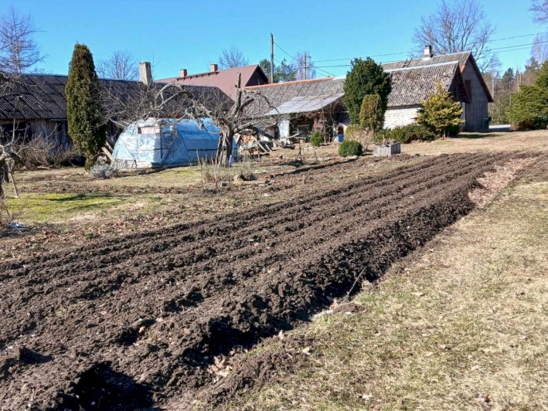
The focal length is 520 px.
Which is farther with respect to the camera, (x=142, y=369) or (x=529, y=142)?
(x=529, y=142)

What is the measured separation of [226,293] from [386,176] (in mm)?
11775

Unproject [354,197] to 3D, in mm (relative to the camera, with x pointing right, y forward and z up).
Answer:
(1955, 12764, 185)

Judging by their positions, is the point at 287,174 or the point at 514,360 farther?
the point at 287,174

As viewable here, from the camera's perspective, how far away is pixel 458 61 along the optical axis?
3823 centimetres

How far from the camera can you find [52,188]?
17.3 m

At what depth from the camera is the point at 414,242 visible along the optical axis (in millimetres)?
8361

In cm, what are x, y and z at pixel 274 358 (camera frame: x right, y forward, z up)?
(0, 440, -133)

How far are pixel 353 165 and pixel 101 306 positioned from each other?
53.8 ft

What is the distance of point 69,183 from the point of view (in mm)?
19136

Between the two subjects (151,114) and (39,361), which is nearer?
(39,361)

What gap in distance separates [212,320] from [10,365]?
1785 millimetres

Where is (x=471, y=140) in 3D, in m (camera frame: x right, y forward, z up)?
(11.41, 30.83, 3.69)

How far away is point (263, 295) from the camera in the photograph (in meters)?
5.68

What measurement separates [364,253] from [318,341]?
284cm

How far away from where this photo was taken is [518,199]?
12.3 m

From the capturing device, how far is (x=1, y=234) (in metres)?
9.53

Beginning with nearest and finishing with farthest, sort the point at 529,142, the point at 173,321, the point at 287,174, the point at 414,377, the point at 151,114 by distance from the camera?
the point at 414,377
the point at 173,321
the point at 287,174
the point at 151,114
the point at 529,142

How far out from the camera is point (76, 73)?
25.1m

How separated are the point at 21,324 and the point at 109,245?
334 centimetres

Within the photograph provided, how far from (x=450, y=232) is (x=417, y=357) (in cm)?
506

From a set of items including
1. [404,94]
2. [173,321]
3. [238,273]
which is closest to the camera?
[173,321]

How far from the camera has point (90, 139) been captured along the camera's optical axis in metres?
24.9
